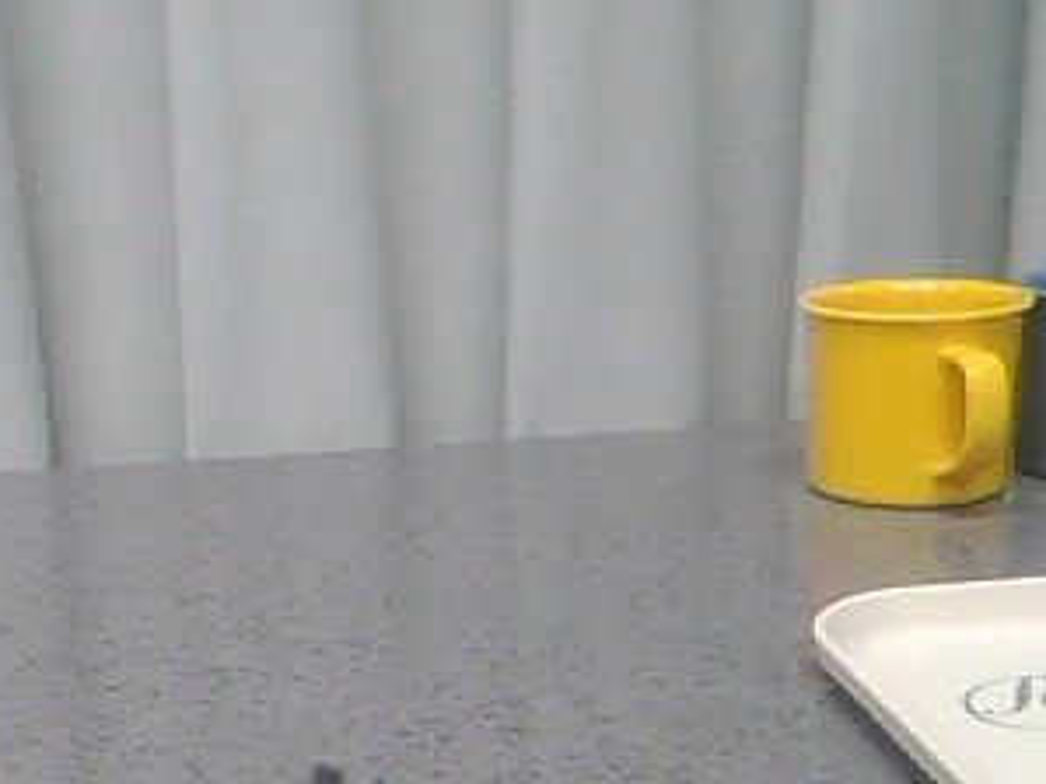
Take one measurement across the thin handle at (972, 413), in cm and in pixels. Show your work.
Real size ≈ 4.5 cm
Endpoints: (967, 477), (979, 348)
Size in the image = sqrt((979 - 967)^2 + (477 - 348)^2) = 130 px
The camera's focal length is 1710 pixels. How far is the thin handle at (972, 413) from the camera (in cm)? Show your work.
Distance = focal length * real size / size in the image = 1710 * 4.5 / 130 = 59.2 cm
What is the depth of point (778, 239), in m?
0.712
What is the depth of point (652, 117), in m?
0.682
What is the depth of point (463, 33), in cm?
68.1
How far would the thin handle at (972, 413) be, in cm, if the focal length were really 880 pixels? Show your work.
Distance = focal length * real size / size in the image = 880 * 4.5 / 130 = 30.5 cm
